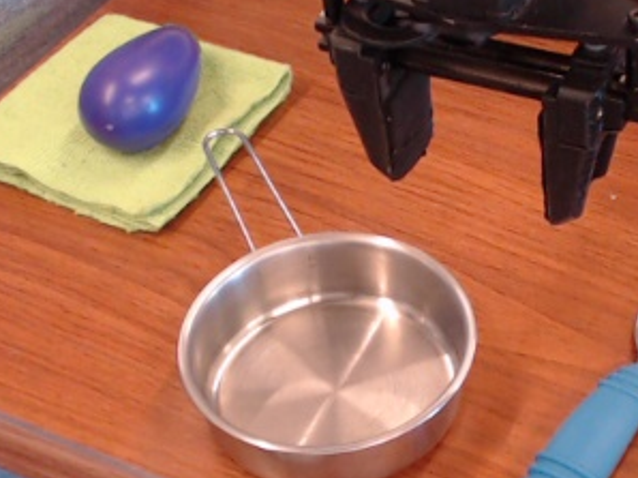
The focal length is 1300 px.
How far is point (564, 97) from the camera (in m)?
0.34
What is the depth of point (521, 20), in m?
0.33
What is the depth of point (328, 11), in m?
0.37
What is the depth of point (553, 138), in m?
0.35
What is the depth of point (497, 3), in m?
0.33
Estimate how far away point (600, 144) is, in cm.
34.7
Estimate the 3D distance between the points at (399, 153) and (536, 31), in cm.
7.4
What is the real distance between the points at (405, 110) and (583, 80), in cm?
6.8
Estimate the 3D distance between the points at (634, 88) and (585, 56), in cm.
1.5
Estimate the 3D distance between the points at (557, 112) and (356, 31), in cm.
6.3
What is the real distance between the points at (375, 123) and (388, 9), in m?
0.03
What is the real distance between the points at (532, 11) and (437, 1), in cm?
2.5
